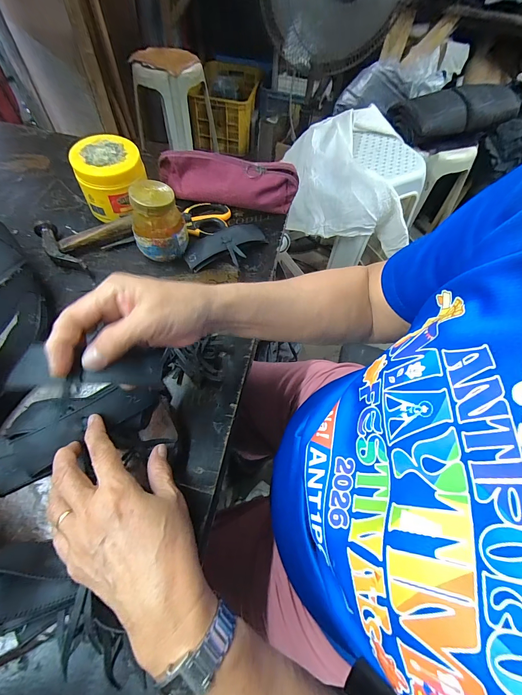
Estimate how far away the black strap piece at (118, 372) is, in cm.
24.9
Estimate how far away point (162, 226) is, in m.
0.39
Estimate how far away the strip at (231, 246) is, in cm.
46.7
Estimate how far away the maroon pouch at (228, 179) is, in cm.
51.1
